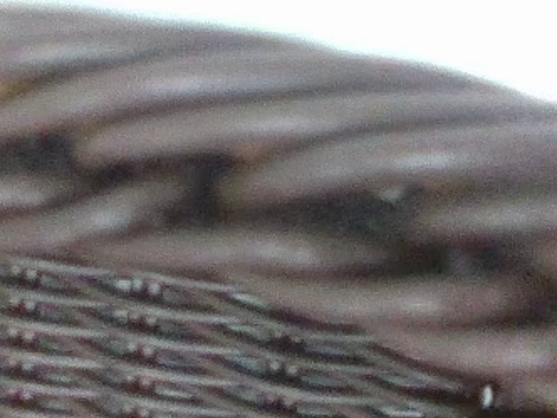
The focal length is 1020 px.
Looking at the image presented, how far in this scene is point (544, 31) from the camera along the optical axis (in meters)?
0.164

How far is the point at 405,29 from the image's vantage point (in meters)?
0.168

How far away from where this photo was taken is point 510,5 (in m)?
0.164

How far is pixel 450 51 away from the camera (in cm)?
16.8

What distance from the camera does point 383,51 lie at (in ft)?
0.558
